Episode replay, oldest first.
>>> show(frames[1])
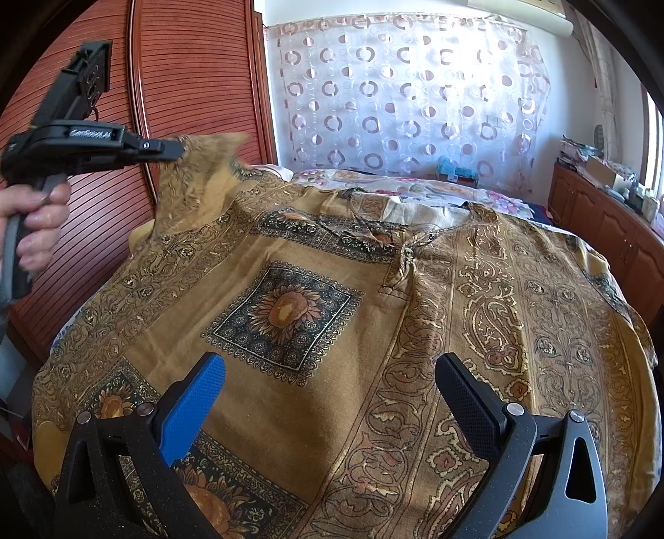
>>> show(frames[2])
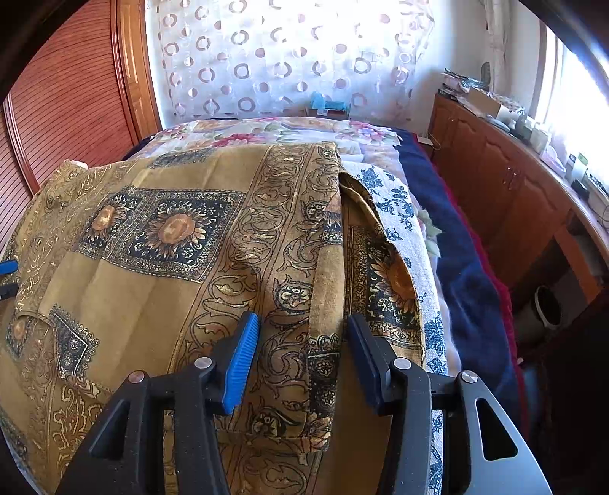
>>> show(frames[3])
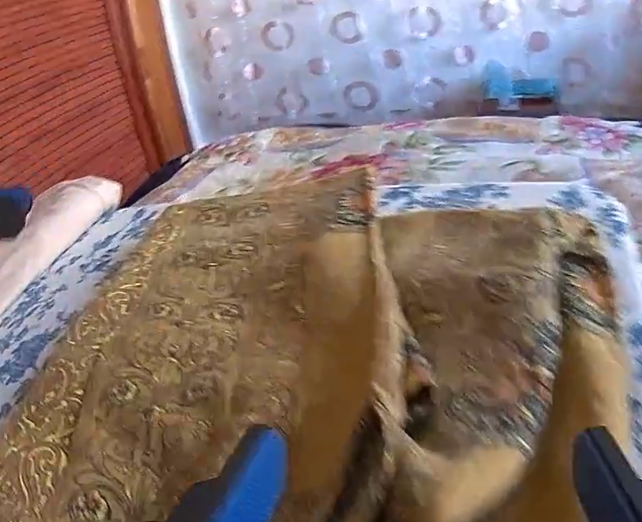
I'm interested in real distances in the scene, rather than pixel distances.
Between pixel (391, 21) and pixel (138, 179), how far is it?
About 117.9 cm
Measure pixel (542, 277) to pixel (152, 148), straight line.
About 143.3 cm
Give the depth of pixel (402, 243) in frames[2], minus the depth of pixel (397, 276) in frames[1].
-5.0 cm
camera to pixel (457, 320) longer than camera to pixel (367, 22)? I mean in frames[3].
No
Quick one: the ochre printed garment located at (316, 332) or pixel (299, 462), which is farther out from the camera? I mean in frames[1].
The ochre printed garment located at (316, 332)
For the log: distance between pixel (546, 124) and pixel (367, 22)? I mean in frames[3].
About 101.2 cm
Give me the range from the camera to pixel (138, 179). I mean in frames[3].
About 142.8 cm
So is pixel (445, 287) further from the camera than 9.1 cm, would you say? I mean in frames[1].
Yes
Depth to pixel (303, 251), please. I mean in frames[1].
About 25.6 cm
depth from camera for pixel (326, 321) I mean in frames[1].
About 18.5 cm
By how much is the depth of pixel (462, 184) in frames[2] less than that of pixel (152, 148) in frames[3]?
31.9 cm
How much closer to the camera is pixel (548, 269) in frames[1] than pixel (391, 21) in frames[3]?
169.6 cm
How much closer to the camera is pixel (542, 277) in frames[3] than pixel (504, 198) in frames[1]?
81.4 cm
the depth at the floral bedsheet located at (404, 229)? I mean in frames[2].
About 17.7 cm
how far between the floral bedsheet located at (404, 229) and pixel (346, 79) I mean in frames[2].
About 180.0 cm
